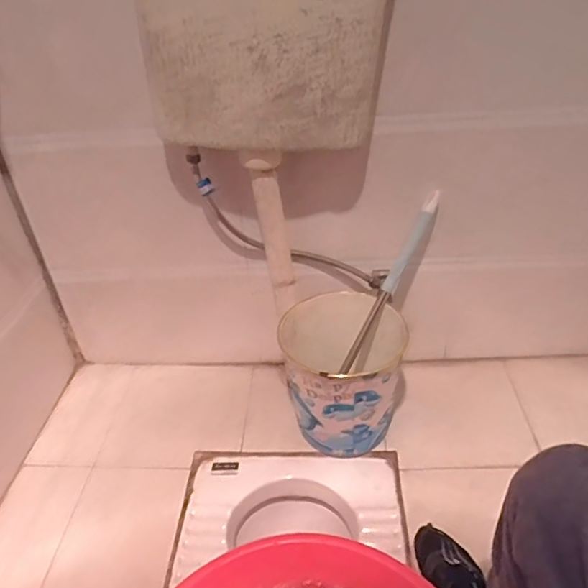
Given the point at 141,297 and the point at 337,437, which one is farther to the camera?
the point at 141,297

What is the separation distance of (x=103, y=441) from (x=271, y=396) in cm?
39.5

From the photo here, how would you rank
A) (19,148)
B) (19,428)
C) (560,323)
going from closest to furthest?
(19,148) < (19,428) < (560,323)

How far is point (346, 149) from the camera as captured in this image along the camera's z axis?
89.4cm

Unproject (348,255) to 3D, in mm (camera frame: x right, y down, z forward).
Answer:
(121, -85, 1115)

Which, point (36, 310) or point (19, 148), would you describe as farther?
point (36, 310)

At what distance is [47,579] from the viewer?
877 mm

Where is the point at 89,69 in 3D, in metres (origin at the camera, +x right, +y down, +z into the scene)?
(-0.373, -0.409, 0.915)

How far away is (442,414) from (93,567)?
761 mm

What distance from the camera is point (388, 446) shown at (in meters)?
1.090

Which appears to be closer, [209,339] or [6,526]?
[6,526]

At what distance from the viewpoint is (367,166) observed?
39.05 inches

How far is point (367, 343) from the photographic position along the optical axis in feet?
3.728

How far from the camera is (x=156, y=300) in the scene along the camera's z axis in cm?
122.3

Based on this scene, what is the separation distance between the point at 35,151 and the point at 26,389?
528 mm

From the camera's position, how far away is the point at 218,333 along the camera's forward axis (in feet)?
4.203

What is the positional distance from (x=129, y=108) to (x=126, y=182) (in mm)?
159

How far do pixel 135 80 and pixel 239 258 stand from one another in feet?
1.359

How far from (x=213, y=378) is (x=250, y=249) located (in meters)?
0.377

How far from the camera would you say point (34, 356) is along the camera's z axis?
1.171m

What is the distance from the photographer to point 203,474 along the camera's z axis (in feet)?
3.461

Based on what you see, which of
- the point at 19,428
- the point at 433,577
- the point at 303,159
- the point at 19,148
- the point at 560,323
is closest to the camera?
the point at 433,577

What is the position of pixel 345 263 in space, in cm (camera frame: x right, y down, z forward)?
(11.5, -6.8, 112.3)
